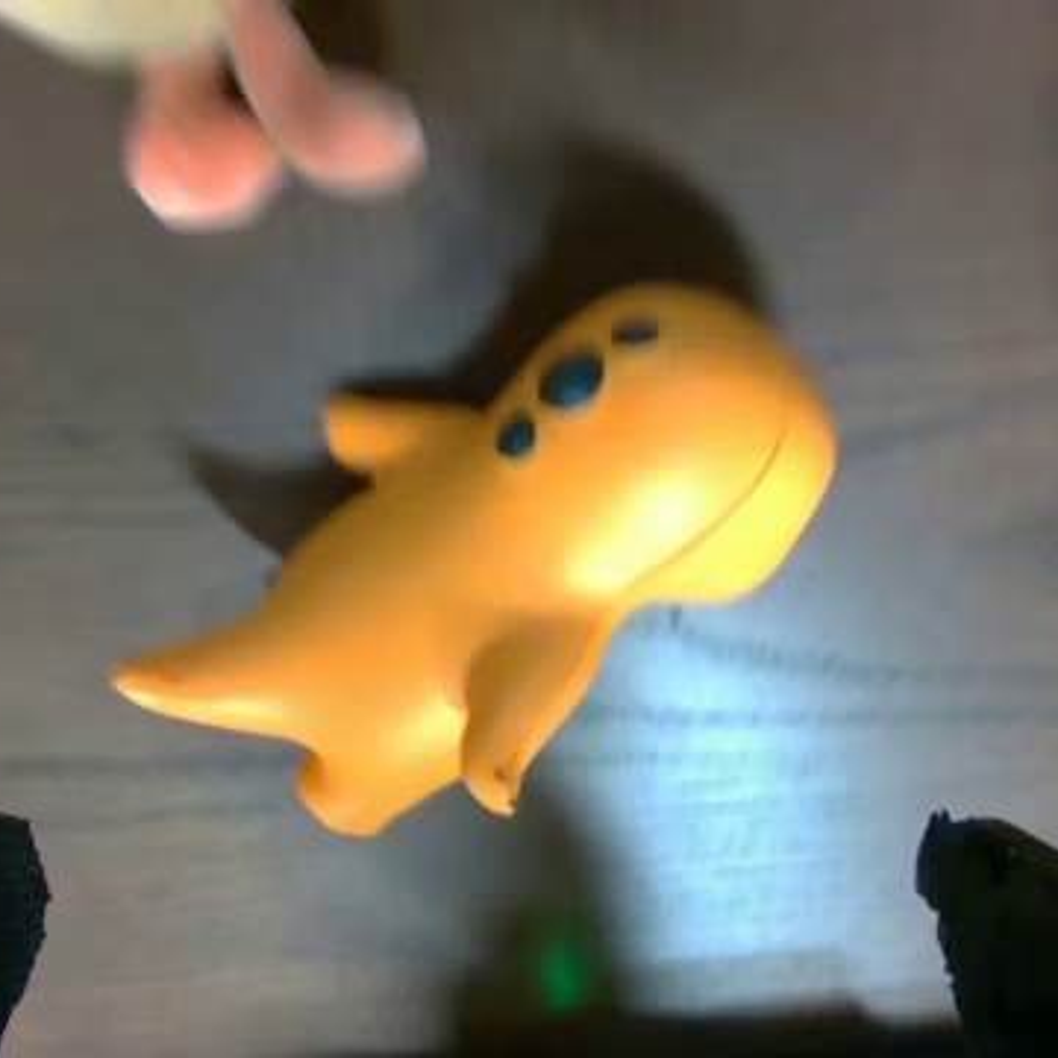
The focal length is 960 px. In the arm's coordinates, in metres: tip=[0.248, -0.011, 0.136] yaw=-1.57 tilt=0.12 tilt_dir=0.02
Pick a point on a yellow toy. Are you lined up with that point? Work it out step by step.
Yellow toy: at (592, 501)
Going straight down, the gripper lands at: (474, 544)
Offset right in the image: about 0.021 m
Offset up in the image: about 0.011 m
Image right, in the arm's axes = (cos(yaw), sin(yaw)) = (cos(-1.57), sin(-1.57)) = (0.001, -1.000)
Image up, in the arm's axes = (-sin(yaw), cos(yaw)) = (1.000, 0.001)
Move = offset right * image right + offset up * image up = 0.021 * (0.001, -1.000) + 0.011 * (1.000, 0.001) = (0.011, -0.021) m
Target = tip + move = (0.248, -0.011) + (0.011, -0.021) = (0.259, -0.032) m
Length of the move = sqrt(0.011^2 + (-0.021)^2) = 0.024 m
Lined up (within 0.02 m)? 0.024 >= 0.02, so no
